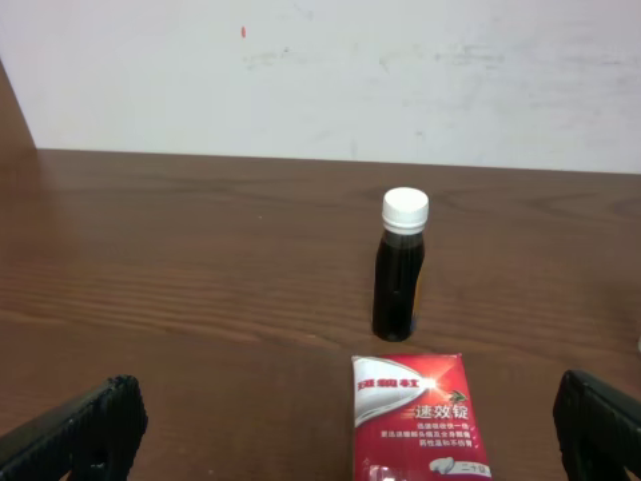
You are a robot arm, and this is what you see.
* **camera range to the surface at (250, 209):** 0.509 meters
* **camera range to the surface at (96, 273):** 0.417 meters
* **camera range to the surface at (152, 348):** 0.334 meters
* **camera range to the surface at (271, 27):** 0.533 meters
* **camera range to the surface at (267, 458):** 0.256 meters
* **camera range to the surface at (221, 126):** 0.619 meters
